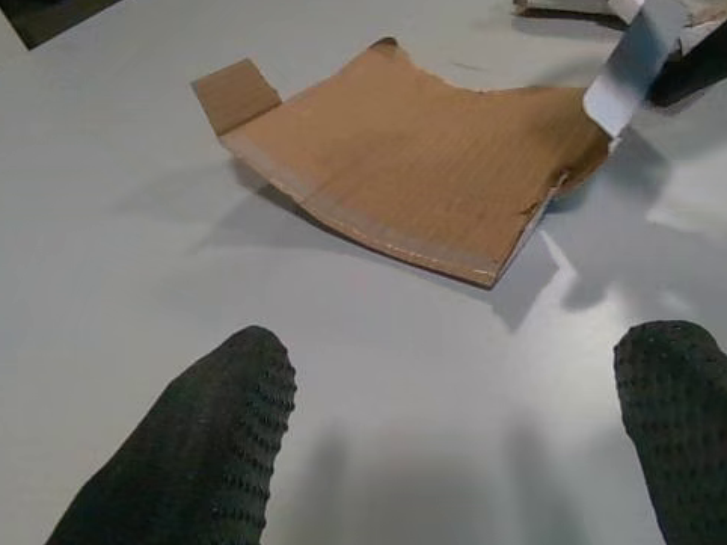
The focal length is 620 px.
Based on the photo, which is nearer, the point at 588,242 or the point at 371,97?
the point at 588,242

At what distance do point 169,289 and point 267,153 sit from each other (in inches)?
3.19

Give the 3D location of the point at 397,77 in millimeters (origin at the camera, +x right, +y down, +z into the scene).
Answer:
(20, -114, 369)

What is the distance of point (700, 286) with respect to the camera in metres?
0.22

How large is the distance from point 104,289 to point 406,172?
6.23 inches

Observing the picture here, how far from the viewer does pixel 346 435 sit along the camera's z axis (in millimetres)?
212

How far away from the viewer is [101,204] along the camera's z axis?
1.193 ft

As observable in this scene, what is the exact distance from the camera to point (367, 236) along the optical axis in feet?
0.92

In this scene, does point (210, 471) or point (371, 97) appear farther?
point (371, 97)

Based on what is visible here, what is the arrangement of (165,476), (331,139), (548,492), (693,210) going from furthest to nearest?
(331,139)
(693,210)
(548,492)
(165,476)

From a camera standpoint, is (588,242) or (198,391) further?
(588,242)

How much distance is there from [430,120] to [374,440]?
19.5 cm

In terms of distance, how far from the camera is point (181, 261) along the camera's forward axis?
30.8 cm

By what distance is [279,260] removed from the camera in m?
0.29

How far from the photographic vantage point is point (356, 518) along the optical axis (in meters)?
0.19

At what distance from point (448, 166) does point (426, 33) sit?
0.16 m

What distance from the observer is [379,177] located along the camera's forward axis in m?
0.31

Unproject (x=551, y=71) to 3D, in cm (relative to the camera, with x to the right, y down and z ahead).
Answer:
(10.7, -11.4, 35.2)

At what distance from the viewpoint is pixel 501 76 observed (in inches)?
14.21

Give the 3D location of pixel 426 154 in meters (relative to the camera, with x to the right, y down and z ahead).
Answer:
(0.032, -0.059, 0.315)

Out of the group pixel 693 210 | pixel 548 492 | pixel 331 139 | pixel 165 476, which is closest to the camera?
pixel 165 476

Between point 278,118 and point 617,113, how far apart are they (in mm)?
172

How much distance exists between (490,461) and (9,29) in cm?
102.6
